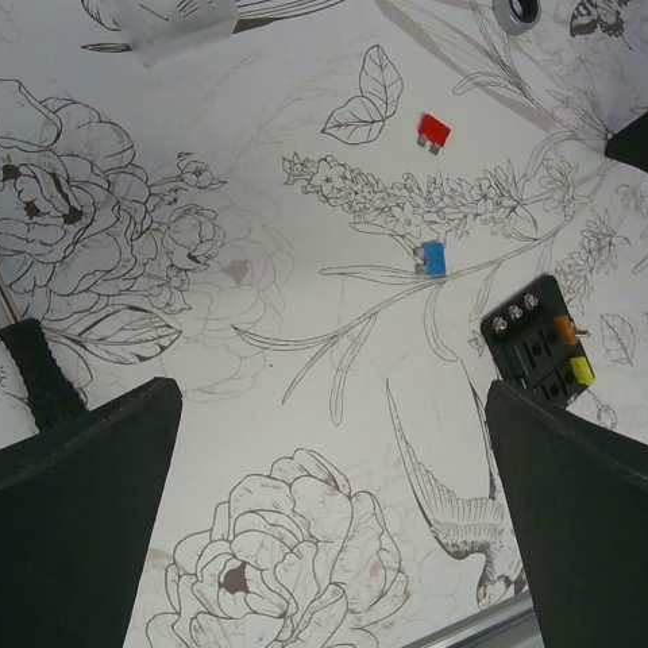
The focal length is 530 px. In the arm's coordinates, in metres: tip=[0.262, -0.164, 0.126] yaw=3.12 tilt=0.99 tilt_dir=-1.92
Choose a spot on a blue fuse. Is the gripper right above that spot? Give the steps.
Blue fuse: at (432, 253)
Spot straight below the gripper: (216, 370)
Gap right in the picture ≈ 0.128 m
Gap up in the picture ≈ 0.066 m
Picture right, in the arm's axes = (cos(yaw), sin(yaw)) = (cos(3.12), sin(3.12)) = (-1.000, 0.022)
Picture up, in the arm's axes = (-sin(yaw), cos(yaw)) = (-0.022, -1.000)
Move = gap right × picture right + gap up × picture up = 0.128 × (-1.000, 0.022) + 0.066 × (-0.022, -1.000) = (-0.129, -0.063) m
Target = tip + move = (0.262, -0.164) + (-0.129, -0.063) = (0.133, -0.227) m
Distance to move = √((-0.129)² + (-0.063)²) = 0.144 m
Lined up (within 0.02 m)? 0.144 ≥ 0.02, so no
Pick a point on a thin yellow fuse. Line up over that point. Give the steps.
Thin yellow fuse: at (582, 370)
Spot straight below the gripper: (216, 370)
Gap right in the picture ≈ 0.225 m
Gap up in the picture ≈ -0.005 m
Picture right, in the arm's axes = (cos(yaw), sin(yaw)) = (cos(3.12), sin(3.12)) = (-1.000, 0.022)
Picture up, in the arm's axes = (-sin(yaw), cos(yaw)) = (-0.022, -1.000)
Move = gap right × picture right + gap up × picture up = 0.225 × (-1.000, 0.022) + (-0.005) × (-0.022, -1.000) = (-0.225, 0.010) m
Target = tip + move = (0.262, -0.164) + (-0.225, 0.010) = (0.037, -0.154) m
Distance to move = √((-0.225)² + 0.010²) = 0.225 m
Lined up before moving (within 0.02 m)? 0.225 ≥ 0.02, so no
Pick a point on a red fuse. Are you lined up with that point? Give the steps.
Red fuse: at (435, 131)
Spot straight below the gripper: (216, 370)
Gap right in the picture ≈ 0.129 m
Gap up in the picture ≈ 0.139 m
Picture right, in the arm's axes = (cos(yaw), sin(yaw)) = (cos(3.12), sin(3.12)) = (-1.000, 0.022)
Picture up, in the arm's axes = (-sin(yaw), cos(yaw)) = (-0.022, -1.000)
Move = gap right × picture right + gap up × picture up = 0.129 × (-1.000, 0.022) + 0.139 × (-0.022, -1.000) = (-0.132, -0.136) m
Target = tip + move = (0.262, -0.164) + (-0.132, -0.136) = (0.130, -0.300) m
Distance to move = √((-0.132)² + (-0.136)²) = 0.190 m
Lined up (within 0.02 m)? 0.190 ≥ 0.02, so no
